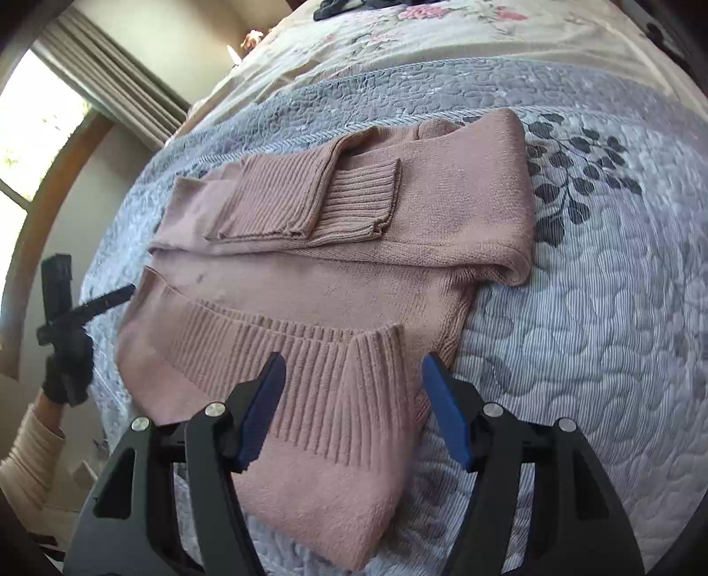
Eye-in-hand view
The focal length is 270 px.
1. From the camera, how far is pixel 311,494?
Estimated at 13.9 centimeters.
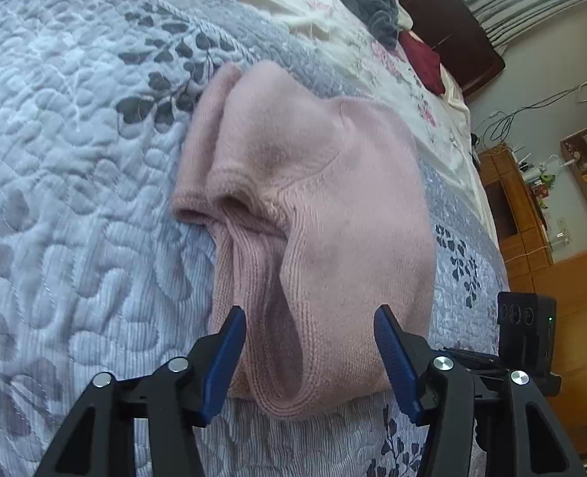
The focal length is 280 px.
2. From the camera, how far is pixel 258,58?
Estimated at 27.2 centimeters.
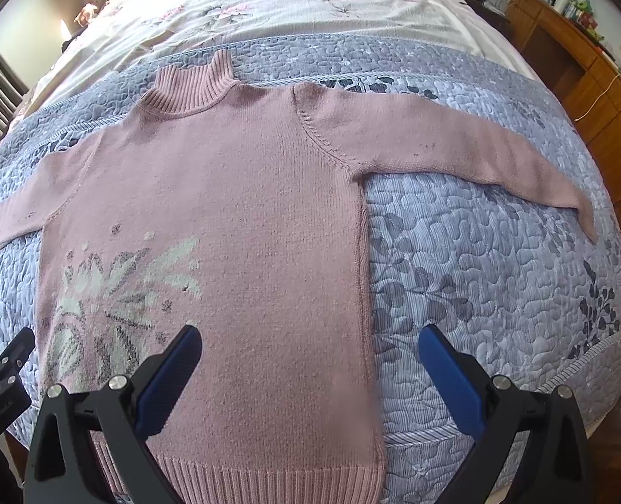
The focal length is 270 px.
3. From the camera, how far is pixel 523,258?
Estimated at 24.1 centimeters.
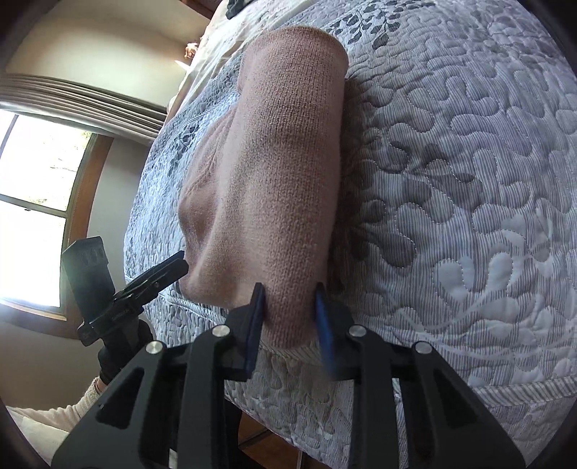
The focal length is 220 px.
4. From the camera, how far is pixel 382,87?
Estimated at 15.2 centimeters.
